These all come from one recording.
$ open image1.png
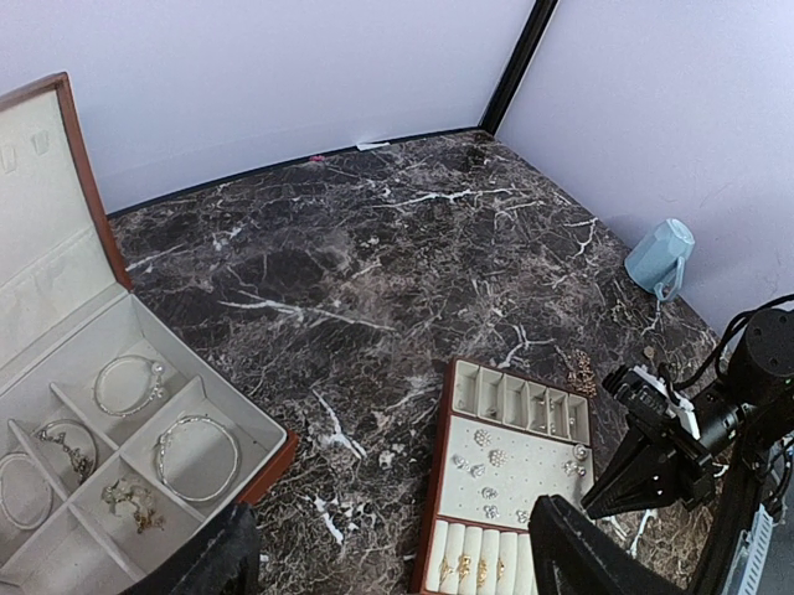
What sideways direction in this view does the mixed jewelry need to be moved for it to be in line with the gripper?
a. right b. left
a. right
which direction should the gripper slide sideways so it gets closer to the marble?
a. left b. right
a. left
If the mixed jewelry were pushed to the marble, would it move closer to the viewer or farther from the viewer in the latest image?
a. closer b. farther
b. farther
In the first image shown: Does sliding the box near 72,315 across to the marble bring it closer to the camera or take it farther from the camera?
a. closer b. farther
b. farther
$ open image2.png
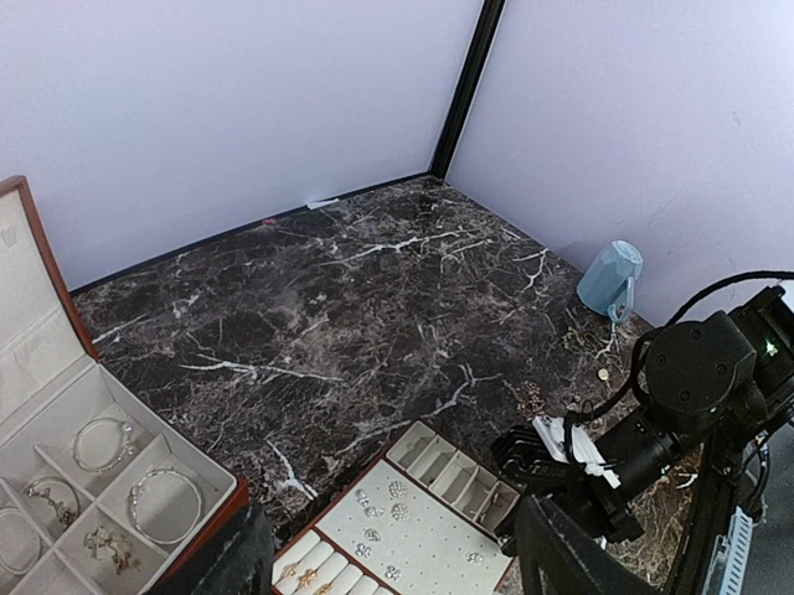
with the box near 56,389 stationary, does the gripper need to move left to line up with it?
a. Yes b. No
a. Yes
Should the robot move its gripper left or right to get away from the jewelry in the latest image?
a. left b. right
b. right
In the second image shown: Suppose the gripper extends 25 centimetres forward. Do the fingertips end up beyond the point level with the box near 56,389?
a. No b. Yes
b. Yes
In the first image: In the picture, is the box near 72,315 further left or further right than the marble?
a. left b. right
a. left
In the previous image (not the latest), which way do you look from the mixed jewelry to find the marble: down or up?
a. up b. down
a. up
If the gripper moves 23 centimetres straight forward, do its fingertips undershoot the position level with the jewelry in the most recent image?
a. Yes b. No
b. No
